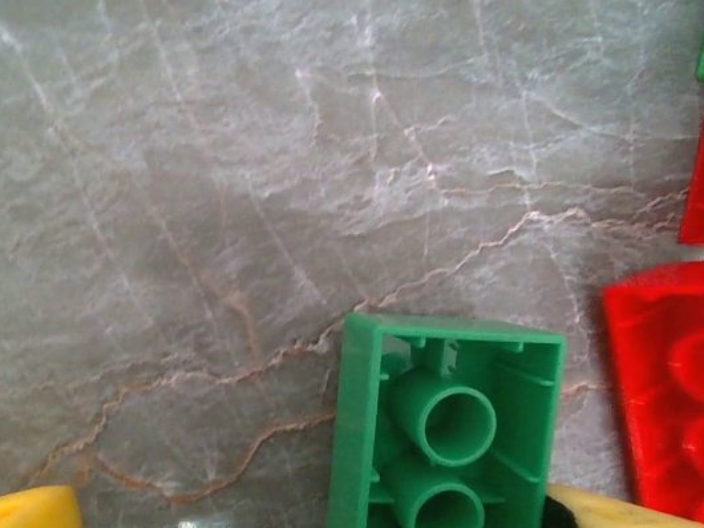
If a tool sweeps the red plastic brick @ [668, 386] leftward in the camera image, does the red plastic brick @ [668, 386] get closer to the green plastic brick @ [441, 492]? yes
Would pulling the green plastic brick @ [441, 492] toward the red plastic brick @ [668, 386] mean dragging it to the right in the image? yes
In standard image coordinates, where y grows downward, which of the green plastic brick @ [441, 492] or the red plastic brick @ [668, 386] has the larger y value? the green plastic brick
